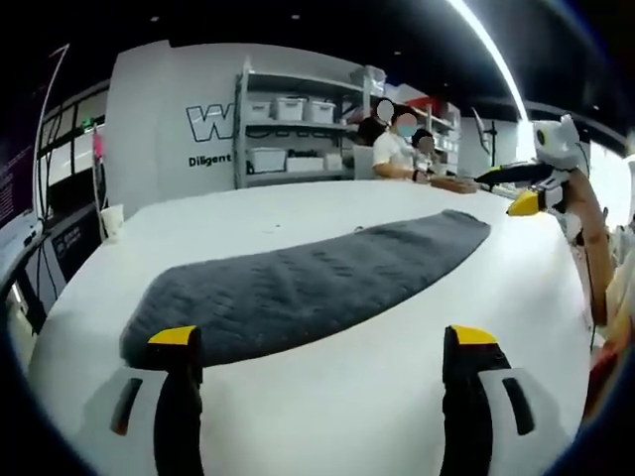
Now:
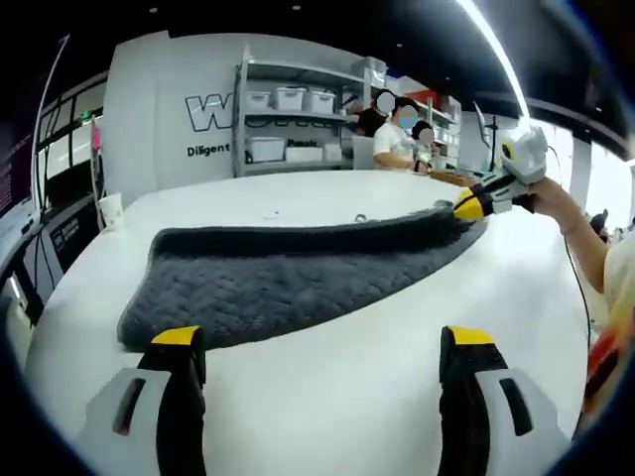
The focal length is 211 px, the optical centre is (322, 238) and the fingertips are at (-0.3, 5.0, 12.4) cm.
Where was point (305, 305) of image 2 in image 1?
[305, 321]
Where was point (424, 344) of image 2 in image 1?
[424, 354]
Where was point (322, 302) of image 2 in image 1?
[323, 318]
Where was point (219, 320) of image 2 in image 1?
[220, 337]
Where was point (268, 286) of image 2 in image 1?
[268, 302]
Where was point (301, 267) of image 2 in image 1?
[301, 283]
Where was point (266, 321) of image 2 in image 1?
[267, 338]
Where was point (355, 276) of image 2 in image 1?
[355, 290]
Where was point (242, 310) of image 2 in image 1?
[242, 327]
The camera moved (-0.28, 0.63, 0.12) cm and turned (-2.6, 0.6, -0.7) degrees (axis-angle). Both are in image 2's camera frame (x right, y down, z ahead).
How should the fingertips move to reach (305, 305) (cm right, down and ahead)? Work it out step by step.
Match in image 1: (305, 321)
Lens distortion: small
With the camera's turn undone = (305, 321) rotated by (2.6, -0.6, 0.7) degrees = (302, 310)
Parallax in y = 310 - 305 = 5 px, too small to triangulate
Depth by eye ≈ 18.0 cm
Right of the camera ≈ -1.5 cm
Down from the camera ≈ 6.0 cm
Offset = (right, down, depth) - fingertips = (-1.5, 6.0, 18.0) - (-0.3, 5.0, 12.4) = (-1.2, 1.0, 5.6) cm
Is that point where the fingertips would close? no
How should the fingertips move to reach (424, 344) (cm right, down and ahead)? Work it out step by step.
Match in image 1: (424, 354)
Lens distortion: too large to triangulate
Depth by eye ≈ 14.7 cm
Right of the camera ≈ 8.7 cm
Down from the camera ≈ 9.0 cm
Offset = (right, down, depth) - fingertips = (8.7, 9.0, 14.7) - (-0.3, 5.0, 12.4) = (9.0, 4.0, 2.3) cm
Is that point where the fingertips would close? no
